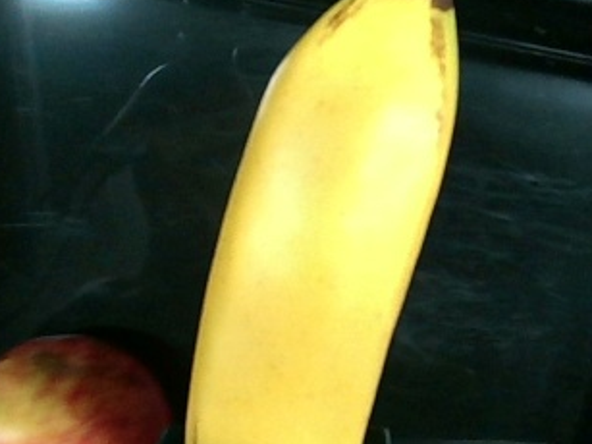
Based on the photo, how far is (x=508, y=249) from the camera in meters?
0.256

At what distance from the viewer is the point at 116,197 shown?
26.0 cm

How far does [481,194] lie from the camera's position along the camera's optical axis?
25.2 cm

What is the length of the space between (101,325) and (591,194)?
177 mm

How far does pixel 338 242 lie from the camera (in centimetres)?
12.2

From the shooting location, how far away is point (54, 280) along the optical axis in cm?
26.8

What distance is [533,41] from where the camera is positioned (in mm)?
239

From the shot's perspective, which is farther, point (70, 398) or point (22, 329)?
point (22, 329)

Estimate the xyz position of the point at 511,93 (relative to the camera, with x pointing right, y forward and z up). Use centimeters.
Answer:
(7.1, 24.4, 4.2)

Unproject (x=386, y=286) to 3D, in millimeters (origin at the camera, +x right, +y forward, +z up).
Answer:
(15, 126, -11)

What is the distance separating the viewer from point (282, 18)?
24.2cm

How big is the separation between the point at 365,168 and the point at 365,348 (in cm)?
3.2

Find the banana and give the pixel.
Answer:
[324, 323]

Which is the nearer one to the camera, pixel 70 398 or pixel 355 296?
pixel 355 296

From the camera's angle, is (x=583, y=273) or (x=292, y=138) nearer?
(x=292, y=138)

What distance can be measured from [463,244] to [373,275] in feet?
0.458

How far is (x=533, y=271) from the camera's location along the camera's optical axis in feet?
0.843

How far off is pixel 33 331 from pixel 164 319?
0.049 m
